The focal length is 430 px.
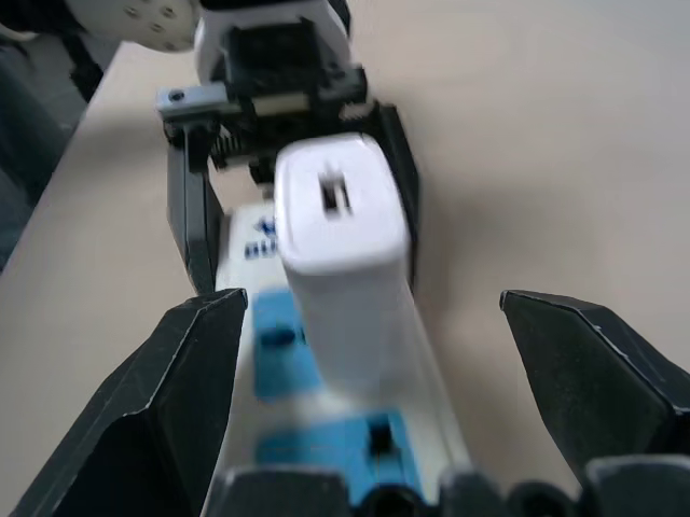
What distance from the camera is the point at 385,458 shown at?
0.089 meters

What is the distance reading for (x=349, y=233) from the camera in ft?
0.252

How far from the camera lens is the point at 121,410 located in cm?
5.8

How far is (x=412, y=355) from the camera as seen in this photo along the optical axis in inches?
3.98

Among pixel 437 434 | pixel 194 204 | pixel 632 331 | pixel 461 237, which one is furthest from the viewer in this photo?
pixel 461 237

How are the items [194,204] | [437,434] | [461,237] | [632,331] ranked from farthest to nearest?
[461,237], [194,204], [437,434], [632,331]

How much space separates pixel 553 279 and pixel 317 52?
117mm

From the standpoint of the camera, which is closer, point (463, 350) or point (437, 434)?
point (437, 434)

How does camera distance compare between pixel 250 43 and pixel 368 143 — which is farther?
pixel 250 43

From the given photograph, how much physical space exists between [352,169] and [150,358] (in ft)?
0.174

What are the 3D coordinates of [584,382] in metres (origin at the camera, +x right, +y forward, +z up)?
(0.043, 0.074, -0.022)

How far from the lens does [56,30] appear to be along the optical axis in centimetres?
20.9

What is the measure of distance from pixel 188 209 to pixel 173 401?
0.085m

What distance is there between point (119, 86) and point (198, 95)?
0.221 meters

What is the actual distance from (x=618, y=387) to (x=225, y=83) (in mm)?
144

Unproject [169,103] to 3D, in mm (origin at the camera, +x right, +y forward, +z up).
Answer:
(-59, 148, 54)

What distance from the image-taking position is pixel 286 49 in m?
0.147

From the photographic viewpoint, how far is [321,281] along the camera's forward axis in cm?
7.4

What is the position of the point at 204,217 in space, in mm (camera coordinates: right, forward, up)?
(-43, 134, 13)

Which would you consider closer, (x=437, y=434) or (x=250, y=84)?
(x=437, y=434)

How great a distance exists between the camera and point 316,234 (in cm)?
7.7

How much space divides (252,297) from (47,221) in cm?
15.6

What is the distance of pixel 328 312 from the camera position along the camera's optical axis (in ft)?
0.263
